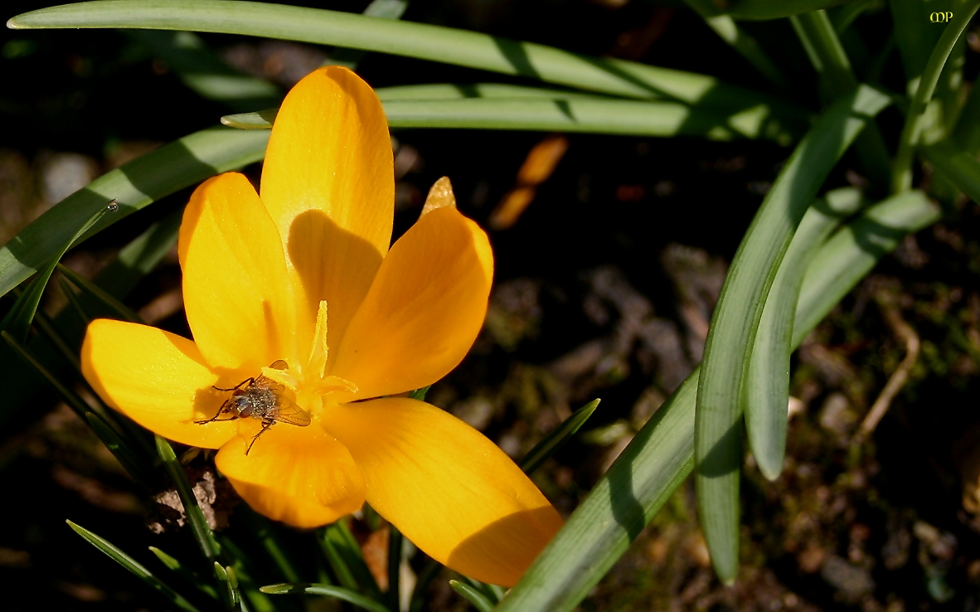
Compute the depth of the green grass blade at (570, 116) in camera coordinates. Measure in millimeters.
169 mm

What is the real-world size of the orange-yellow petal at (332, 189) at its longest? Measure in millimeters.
33 mm

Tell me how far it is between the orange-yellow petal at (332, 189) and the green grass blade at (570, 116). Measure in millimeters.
38 mm

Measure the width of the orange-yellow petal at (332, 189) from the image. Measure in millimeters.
16 mm

